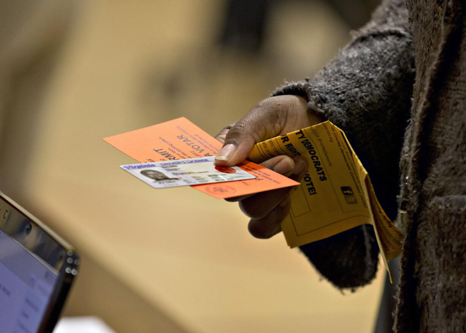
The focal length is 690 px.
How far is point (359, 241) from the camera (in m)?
0.54
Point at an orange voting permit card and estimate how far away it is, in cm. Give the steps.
Position in the image: (189, 148)
Endpoints: (105, 138), (298, 184)
Size in pixels = √((298 - 105)² + (184 - 138)²) = 198 px
Actual size ≈ 13.1 cm
Distance from the camera = focal length × actual size / size in pixels = 690 × 13.1 / 198 = 45.7 cm
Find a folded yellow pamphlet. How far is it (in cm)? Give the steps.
Position in the image: (330, 190)
Endpoints: (284, 135), (390, 278)
Size in pixels = √((390 - 284)² + (278 - 135)²) = 178 px
Actual size ≈ 11.6 cm
Distance from the camera = focal length × actual size / size in pixels = 690 × 11.6 / 178 = 45.0 cm
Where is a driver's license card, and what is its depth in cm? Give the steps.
Position in the image: (185, 172)
Endpoints: (119, 166), (255, 177)
Size in pixels = √((255 - 119)² + (177 - 166)²) = 136 px
Actual size ≈ 8.1 cm
Distance from the camera = focal length × actual size / size in pixels = 690 × 8.1 / 136 = 41.1 cm
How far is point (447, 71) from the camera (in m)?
0.36
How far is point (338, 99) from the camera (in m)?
0.46
